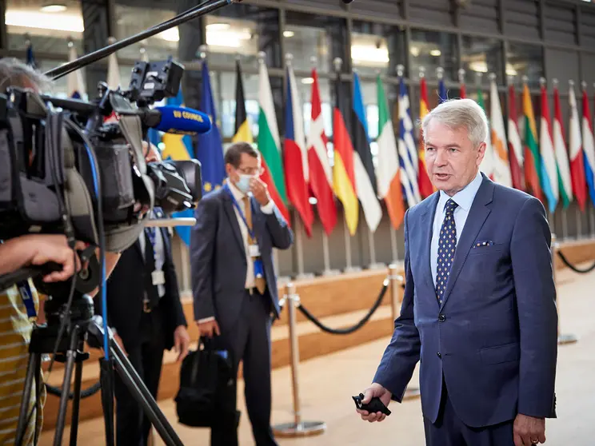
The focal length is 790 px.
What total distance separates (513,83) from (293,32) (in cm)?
426

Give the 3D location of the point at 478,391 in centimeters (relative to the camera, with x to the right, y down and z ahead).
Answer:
(47, 43, 202)

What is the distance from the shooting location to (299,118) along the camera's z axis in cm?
785

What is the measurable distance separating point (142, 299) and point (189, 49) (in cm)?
511

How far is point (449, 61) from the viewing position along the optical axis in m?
10.9

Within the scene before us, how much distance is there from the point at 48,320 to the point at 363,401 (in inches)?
34.6

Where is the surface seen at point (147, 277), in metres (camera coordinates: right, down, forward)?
(-0.66, 0.24, 3.47)

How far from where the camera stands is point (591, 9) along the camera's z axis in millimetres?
13179

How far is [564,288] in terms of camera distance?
994 cm

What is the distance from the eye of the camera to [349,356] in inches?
265

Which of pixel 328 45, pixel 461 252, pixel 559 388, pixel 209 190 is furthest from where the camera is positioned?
pixel 328 45

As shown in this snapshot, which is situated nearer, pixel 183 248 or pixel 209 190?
pixel 209 190

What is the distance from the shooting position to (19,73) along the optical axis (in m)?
1.78

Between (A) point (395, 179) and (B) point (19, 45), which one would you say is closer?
(B) point (19, 45)

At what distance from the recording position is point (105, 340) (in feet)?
5.51

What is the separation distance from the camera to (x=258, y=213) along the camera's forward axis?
406cm

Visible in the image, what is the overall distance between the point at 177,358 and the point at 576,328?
4.82 m

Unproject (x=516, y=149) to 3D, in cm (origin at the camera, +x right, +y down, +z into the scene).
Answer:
(278, -94, 996)

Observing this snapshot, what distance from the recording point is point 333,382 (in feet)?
19.1

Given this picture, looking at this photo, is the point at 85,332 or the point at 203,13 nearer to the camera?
the point at 85,332

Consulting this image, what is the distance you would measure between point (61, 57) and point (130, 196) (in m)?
5.99

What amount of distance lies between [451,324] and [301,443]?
2.48 metres

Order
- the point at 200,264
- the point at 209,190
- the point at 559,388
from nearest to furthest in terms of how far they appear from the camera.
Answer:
the point at 200,264 < the point at 559,388 < the point at 209,190
